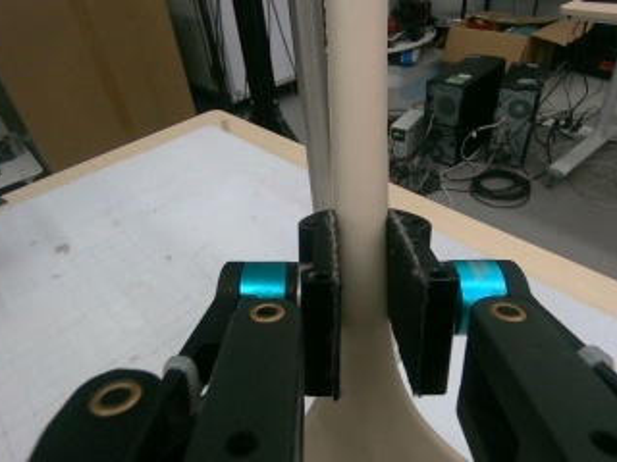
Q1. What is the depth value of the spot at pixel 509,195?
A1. 158.4 centimetres.

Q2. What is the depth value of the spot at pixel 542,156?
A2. 179.8 centimetres.

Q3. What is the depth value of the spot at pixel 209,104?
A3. 234.9 centimetres.

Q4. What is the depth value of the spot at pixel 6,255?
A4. 55.7 centimetres.

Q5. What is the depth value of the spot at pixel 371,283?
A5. 10.2 centimetres.

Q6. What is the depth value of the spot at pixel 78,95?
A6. 183.2 centimetres.

